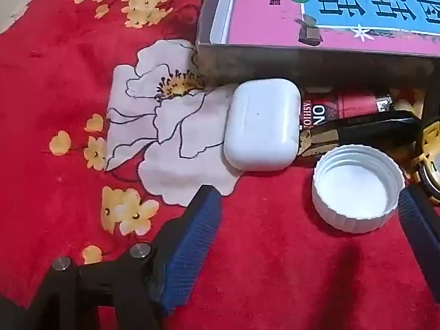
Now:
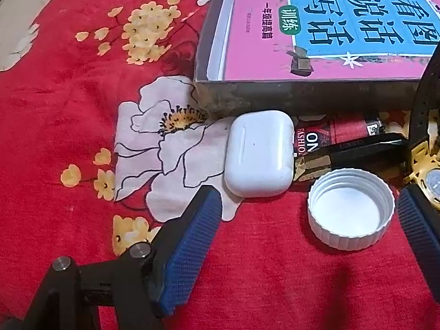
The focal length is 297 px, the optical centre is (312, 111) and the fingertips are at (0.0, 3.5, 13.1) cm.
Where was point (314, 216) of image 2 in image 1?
[319, 194]
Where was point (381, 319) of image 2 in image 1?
[383, 306]
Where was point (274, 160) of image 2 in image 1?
[278, 132]
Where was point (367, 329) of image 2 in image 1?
[368, 316]
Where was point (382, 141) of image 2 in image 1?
[392, 118]
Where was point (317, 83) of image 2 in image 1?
[326, 53]
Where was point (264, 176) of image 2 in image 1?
[267, 149]
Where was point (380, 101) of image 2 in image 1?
[390, 77]
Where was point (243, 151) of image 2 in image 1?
[246, 121]
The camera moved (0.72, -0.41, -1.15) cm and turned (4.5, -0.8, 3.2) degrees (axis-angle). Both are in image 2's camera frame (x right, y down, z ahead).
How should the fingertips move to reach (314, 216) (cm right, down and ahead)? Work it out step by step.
Match in image 1: (319, 194)
Lens distortion: small
With the camera's turn undone = (319, 194) rotated by (-4.5, 0.8, -3.2) degrees = (329, 219)
Disparity in x = 329 − 314 = 15 px
Pixels from centre = 329 − 312 = 17 px
Depth = (focal length × move right − pixels from centre × move ahead) / disparity = (297 × 0.72 − 17 × (-1.15)) / 15 = (213.84 − (-19.55)) / 15 = 233.39 / 15 = 15.6 cm
Right of the camera ≈ 0.1 cm
Down from the camera ≈ 5.8 cm
From the fingertips = (right, down, depth) − fingertips = (0.1, 5.8, 15.6) − (0.0, 3.5, 13.1) = (0.1, 2.3, 2.5) cm
Would the fingertips close on that exact spot? no
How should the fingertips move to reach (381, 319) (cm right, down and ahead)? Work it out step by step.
Match in image 1: (383, 306)
Lens distortion: noticeable, but triangulation still works here
With the camera's turn undone = (383, 306) rotated by (-4.5, 0.8, -3.2) degrees = (404, 337)
Disparity in x = 404 − 381 = 23 px
Pixels from centre = 404 − 312 = 92 px
Depth = (focal length × move right − pixels from centre × move ahead) / disparity = (297 × 0.72 − 92 × (-1.15)) / 23 = (213.84 − (-105.8)) / 23 = 319.64 / 23 = 13.9 cm
Right of the camera ≈ 4.0 cm
Down from the camera ≈ 12.1 cm
From the fingertips = (right, down, depth) − fingertips = (4.0, 12.1, 13.9) − (0.0, 3.5, 13.1) = (4.0, 8.6, 0.8) cm
Would the fingertips close on that exact spot? no
